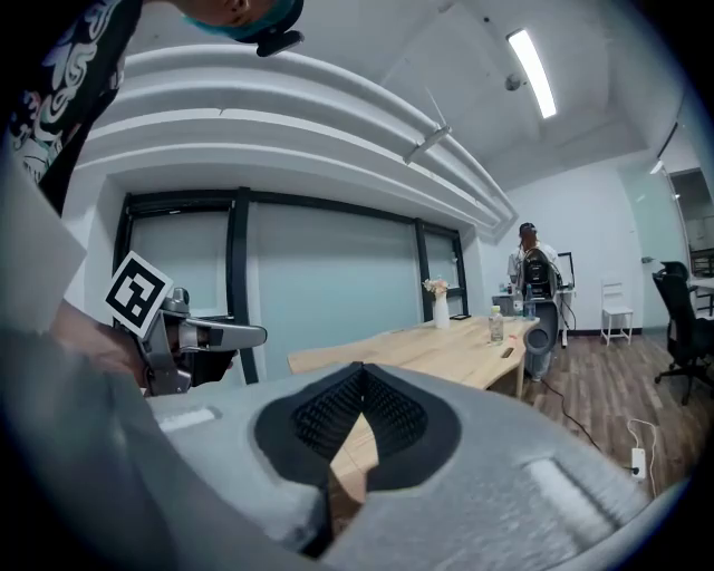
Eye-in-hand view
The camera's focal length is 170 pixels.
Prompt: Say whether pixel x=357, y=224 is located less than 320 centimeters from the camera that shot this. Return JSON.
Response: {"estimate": true}

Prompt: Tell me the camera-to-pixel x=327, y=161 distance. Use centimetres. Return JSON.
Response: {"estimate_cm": 105}

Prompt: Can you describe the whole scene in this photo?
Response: A wide-angle view shows an indoor room with white walls, dark-framed frosted panels and a wood-look floor, with gripper jaws in the foreground. A light wooden table holds a vase of flowers and a bottle, and a person stands near the far wall. Another person leans in at the upper left, and chairs stand on the right.

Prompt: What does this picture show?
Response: It shows a gripper's view of a bright, office-like room with people, chairs and a table.

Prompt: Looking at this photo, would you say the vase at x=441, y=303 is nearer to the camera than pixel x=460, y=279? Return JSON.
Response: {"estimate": true}

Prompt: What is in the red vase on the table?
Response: The vase is white; it holds flowers.

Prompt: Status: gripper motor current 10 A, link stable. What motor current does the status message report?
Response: The reported motor current is 10 A.

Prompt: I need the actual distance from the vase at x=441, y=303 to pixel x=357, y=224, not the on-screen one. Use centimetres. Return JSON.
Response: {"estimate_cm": 103}

